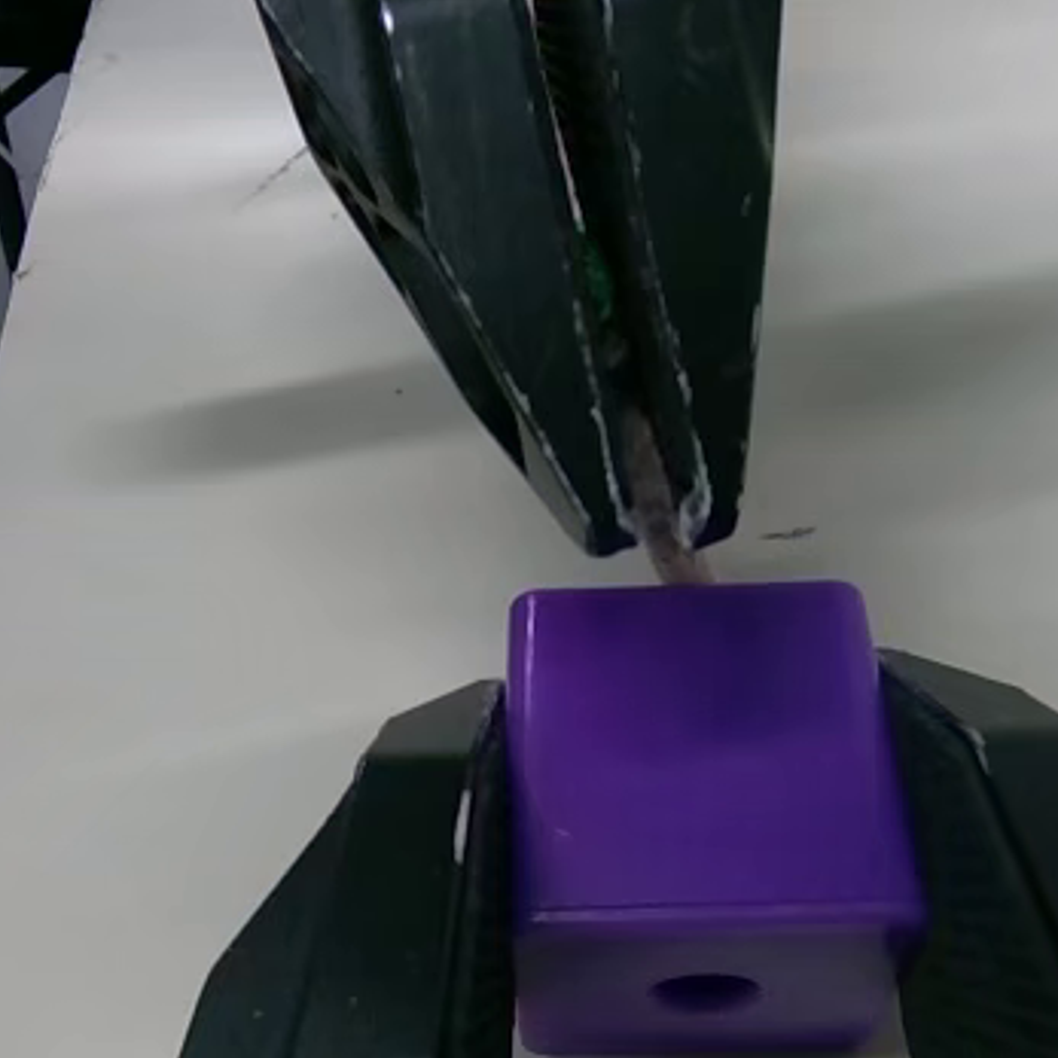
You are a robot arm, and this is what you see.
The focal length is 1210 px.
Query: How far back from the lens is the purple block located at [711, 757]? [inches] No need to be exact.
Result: 3 inches.
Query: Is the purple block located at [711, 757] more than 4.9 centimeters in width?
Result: No.
